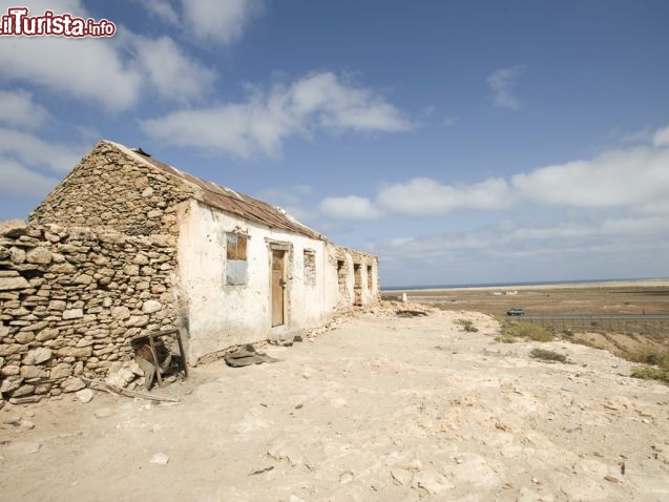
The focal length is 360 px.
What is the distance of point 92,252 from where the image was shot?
5510 millimetres

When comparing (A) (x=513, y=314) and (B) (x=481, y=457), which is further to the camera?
(A) (x=513, y=314)

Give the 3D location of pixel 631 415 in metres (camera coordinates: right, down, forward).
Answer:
(4.09, 2.26, 4.92)

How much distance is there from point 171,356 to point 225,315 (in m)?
1.47

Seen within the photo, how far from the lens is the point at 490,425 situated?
4.38 metres

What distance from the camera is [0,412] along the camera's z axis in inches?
167

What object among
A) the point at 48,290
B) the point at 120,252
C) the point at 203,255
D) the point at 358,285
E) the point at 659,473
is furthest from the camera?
the point at 358,285

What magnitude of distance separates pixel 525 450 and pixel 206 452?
3422mm

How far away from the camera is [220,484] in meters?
3.28

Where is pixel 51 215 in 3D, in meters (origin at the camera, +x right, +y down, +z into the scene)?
(-6.96, -0.86, 8.89)

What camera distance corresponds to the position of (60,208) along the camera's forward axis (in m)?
8.73

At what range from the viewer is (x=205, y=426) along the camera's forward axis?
4428 mm

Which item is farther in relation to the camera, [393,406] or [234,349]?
[234,349]

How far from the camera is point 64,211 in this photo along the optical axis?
863cm

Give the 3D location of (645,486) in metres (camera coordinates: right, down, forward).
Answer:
(2.77, 2.10, 3.18)

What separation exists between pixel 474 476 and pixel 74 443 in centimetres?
424

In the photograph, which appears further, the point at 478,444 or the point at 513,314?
the point at 513,314

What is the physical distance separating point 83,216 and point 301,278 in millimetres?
5908

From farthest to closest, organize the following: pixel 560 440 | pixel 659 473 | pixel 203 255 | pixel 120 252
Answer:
pixel 203 255 > pixel 120 252 > pixel 560 440 > pixel 659 473

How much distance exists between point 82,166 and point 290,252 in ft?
18.0

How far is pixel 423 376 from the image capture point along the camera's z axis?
21.9 feet

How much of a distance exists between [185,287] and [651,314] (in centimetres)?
3687

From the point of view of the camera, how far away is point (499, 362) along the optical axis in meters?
8.25
